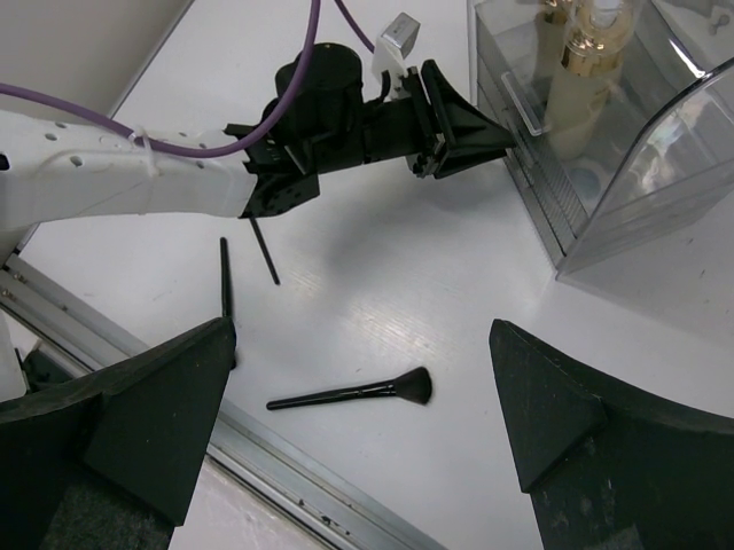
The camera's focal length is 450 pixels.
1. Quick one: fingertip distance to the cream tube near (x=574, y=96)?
0.286 m
